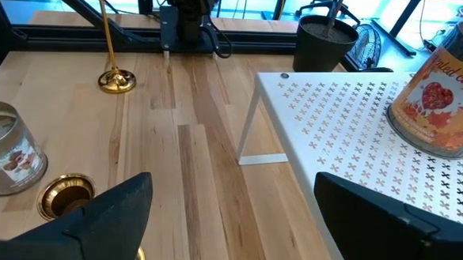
The left-right offset of the candle jar at (1, 157) with respect to the end effector is 24 centimetres to the left.
The axial distance from the jaws to the gold holder at (117, 79) is 38 centimetres.
To be level with the candle jar at (1, 157), the gripper must still advance 15 centimetres.
Lining my fingers up with the gold holder at (117, 79) takes a sideways move of 19 centimetres to the left.
